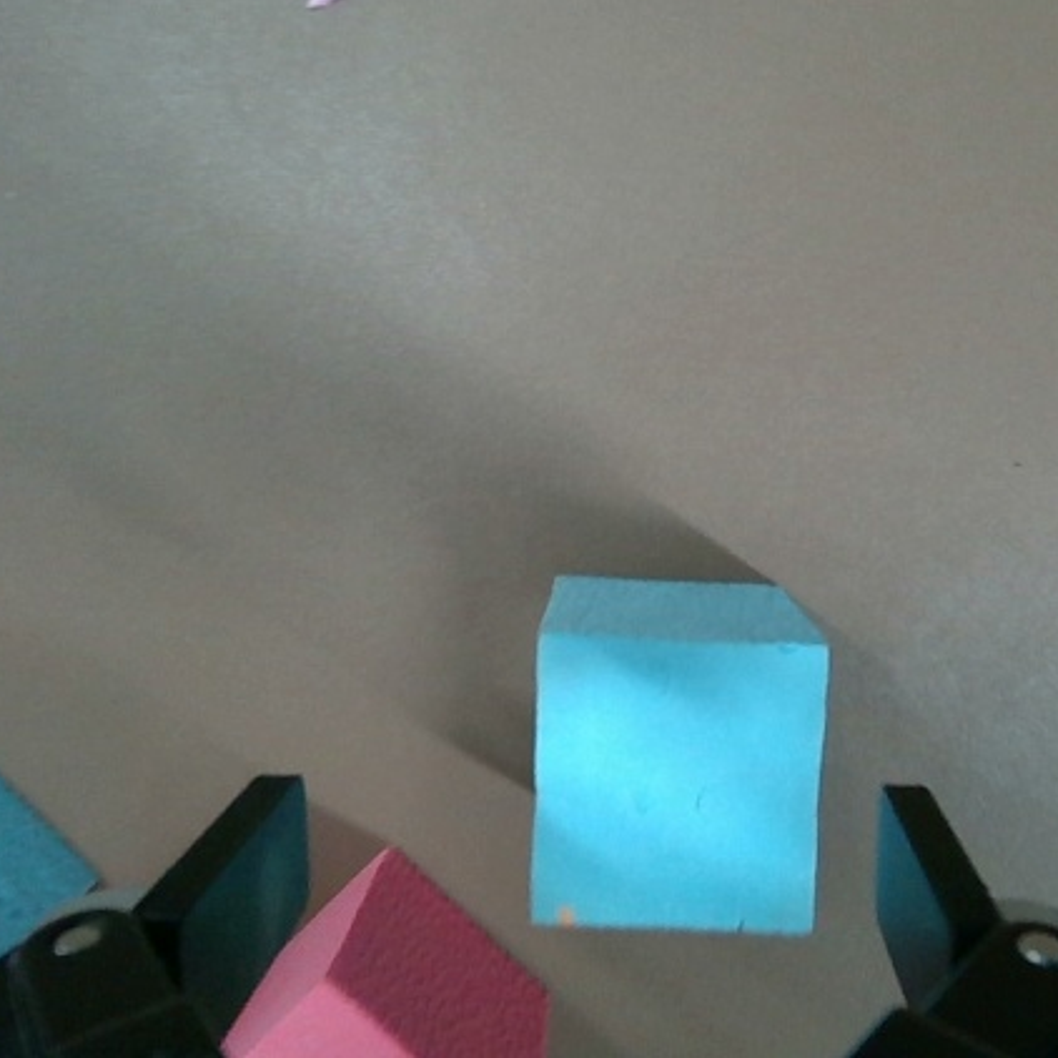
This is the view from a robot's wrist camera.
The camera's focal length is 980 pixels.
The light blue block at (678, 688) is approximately 5.7 centimetres in width.
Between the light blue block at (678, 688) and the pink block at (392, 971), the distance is 9.8 centimetres.
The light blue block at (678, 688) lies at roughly 19.4 centimetres from the camera.
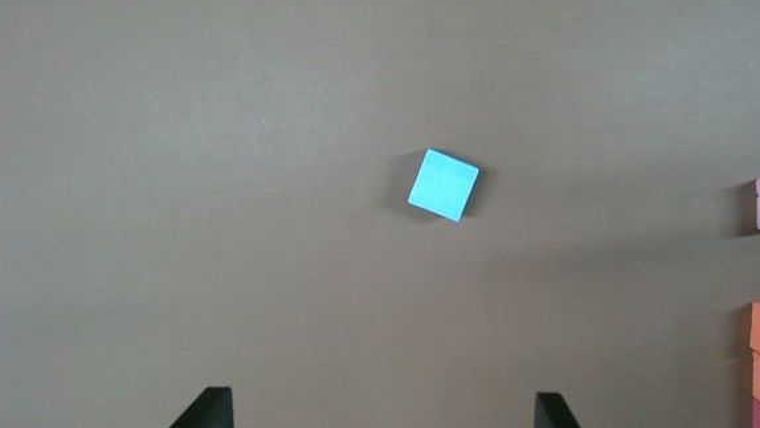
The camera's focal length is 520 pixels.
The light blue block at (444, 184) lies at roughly 54.9 centimetres from the camera.
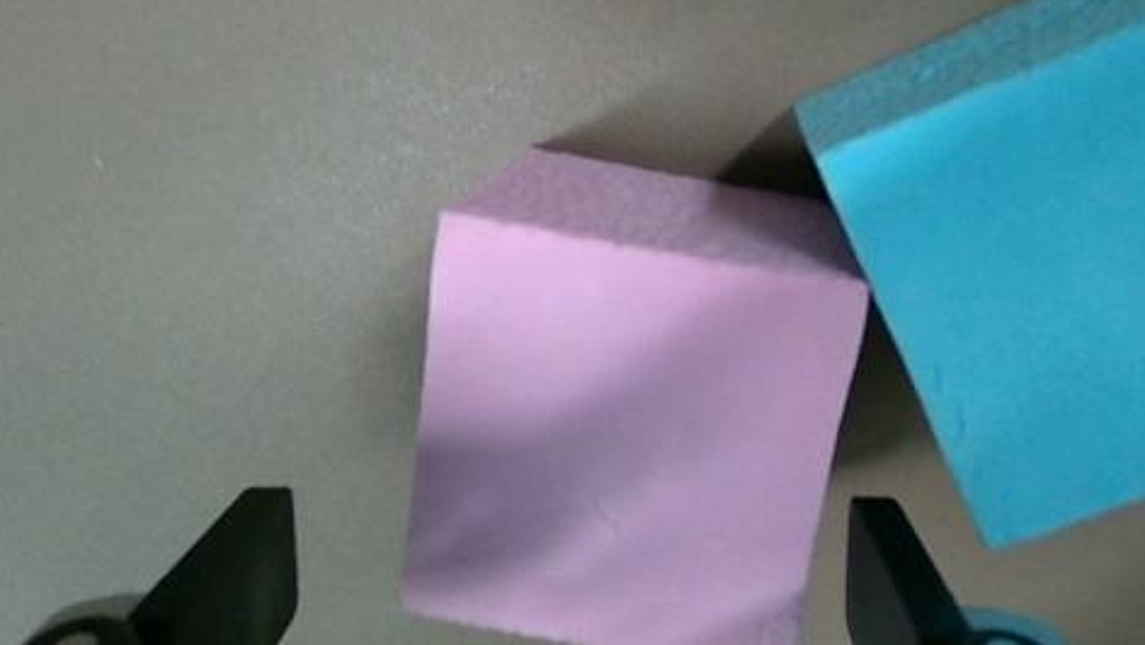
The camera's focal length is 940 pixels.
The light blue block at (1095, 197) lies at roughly 11.8 centimetres from the camera.
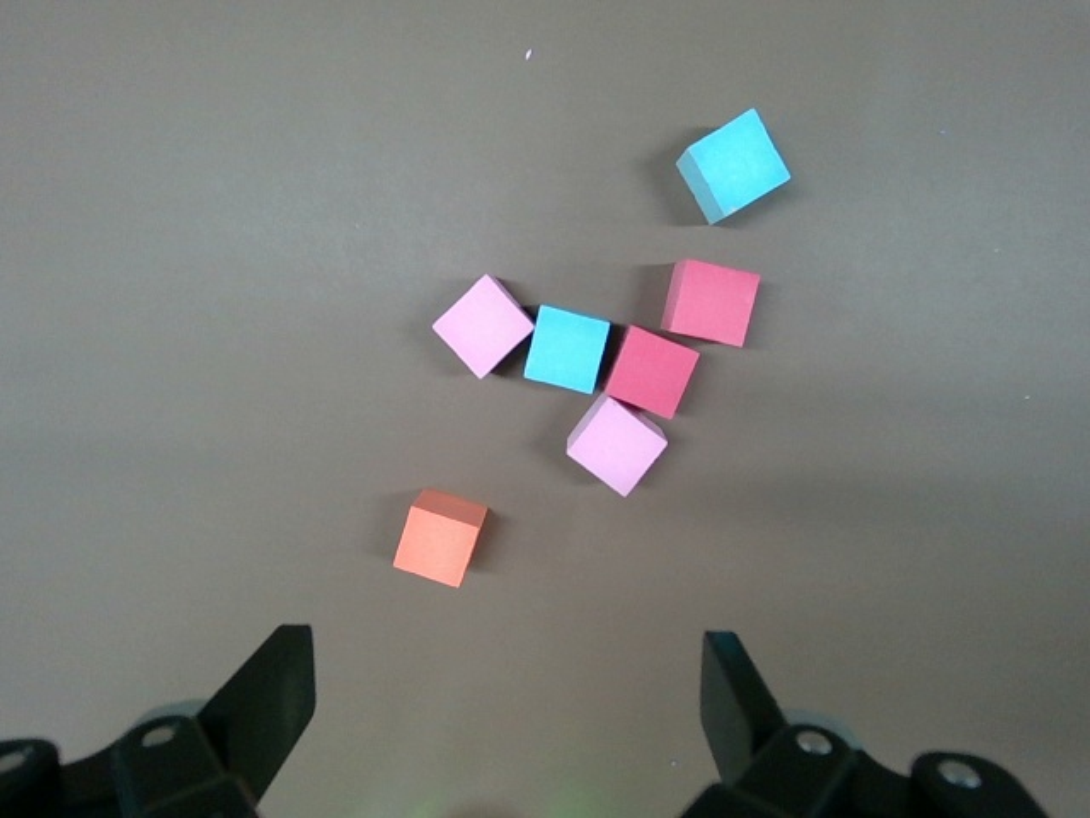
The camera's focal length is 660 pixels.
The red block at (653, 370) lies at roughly 54.3 centimetres from the camera.
